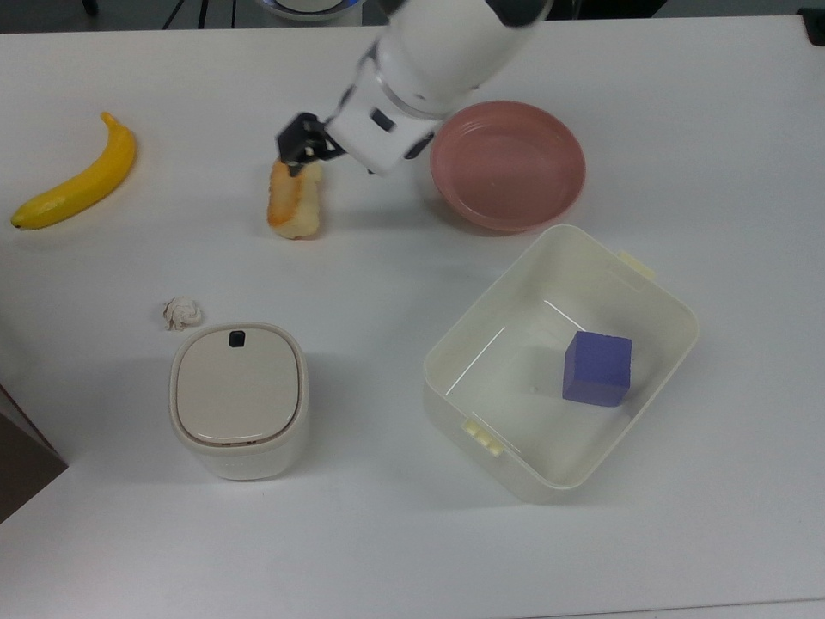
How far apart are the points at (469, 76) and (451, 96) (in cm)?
4.0
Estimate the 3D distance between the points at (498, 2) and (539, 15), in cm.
3.7
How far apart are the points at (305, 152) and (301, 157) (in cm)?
0.8
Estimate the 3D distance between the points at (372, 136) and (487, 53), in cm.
11.6
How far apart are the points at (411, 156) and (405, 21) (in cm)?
24.2
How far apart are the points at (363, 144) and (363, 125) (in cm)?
1.4
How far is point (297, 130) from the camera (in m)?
0.706
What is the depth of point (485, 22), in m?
0.512
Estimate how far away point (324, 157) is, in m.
0.740
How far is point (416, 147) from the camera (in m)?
0.772
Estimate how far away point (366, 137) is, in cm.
60.8
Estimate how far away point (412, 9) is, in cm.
54.7
